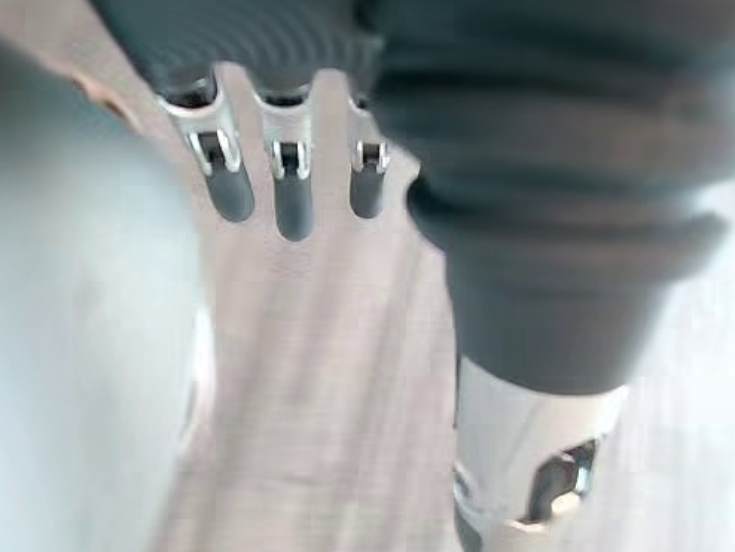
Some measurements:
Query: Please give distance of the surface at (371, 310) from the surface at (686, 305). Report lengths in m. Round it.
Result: Roughly 0.85 meters.
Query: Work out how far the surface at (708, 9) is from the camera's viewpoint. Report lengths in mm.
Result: Roughly 42 millimeters.
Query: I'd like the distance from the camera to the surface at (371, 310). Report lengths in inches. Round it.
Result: Roughly 26 inches.
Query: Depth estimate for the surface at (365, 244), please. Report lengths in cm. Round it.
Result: Roughly 67 centimeters.
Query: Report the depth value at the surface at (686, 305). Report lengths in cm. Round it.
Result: Roughly 106 centimeters.
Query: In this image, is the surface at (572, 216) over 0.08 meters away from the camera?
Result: No.
